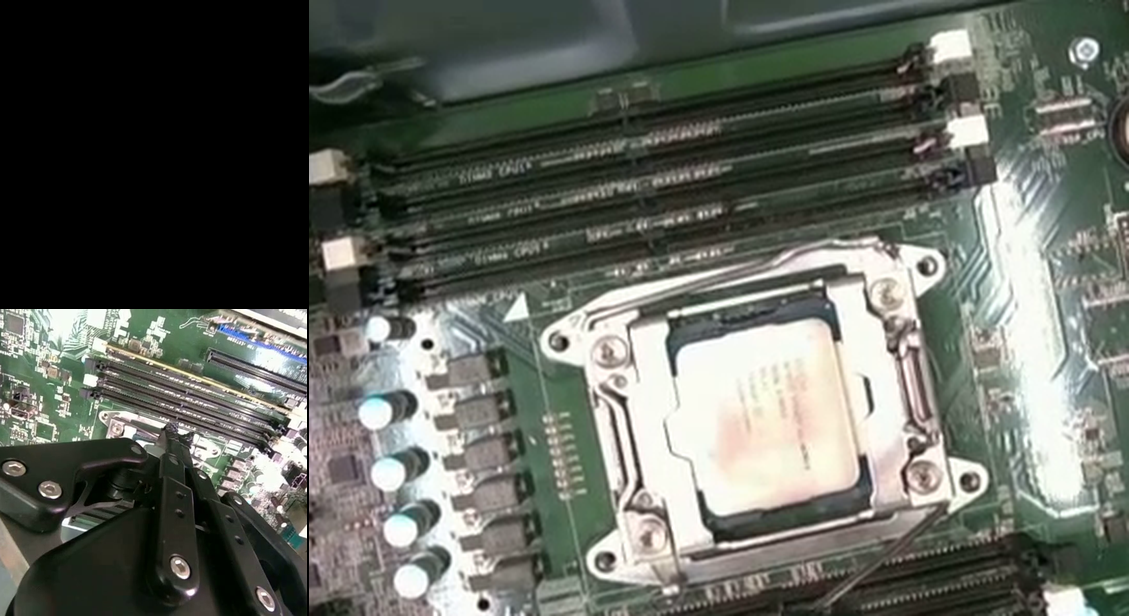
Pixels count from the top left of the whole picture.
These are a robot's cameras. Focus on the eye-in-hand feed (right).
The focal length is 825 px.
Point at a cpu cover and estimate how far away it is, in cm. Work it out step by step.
Pixel: (904, 415)
Endpoints: (601, 449), (931, 376)
Apparent size = √((931 − 601)² + (449 − 376)²) = 338 px
Real size ≈ 8.3 cm
Distance = focal length × real size / apparent size = 825 × 8.3 / 338 = 20.3 cm
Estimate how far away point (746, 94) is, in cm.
20.4
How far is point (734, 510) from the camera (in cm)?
19.9
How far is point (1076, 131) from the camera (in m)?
0.21
